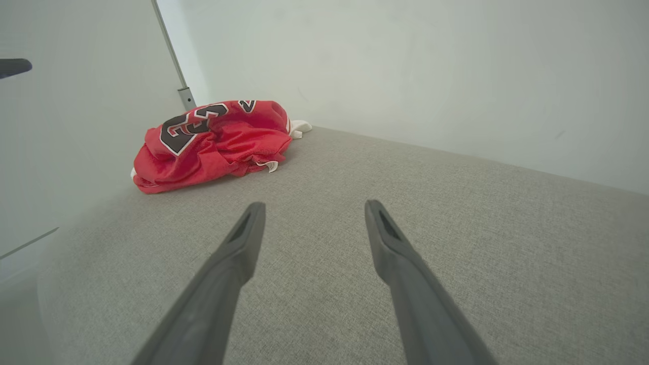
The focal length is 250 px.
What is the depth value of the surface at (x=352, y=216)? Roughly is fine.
252 millimetres
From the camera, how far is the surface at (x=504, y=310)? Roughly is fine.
160 millimetres
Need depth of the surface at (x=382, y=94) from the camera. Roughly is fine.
561 millimetres
